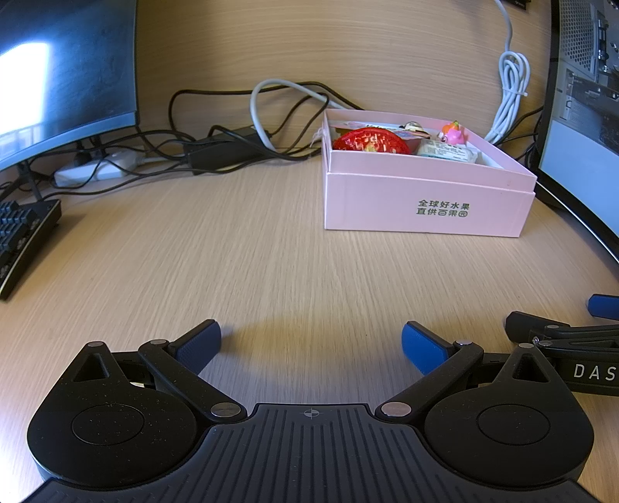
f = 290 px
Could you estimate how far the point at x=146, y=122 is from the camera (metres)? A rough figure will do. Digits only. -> 0.37
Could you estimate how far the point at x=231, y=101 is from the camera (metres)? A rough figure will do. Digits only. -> 0.37
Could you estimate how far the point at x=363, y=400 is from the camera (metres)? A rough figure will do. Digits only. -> 0.13
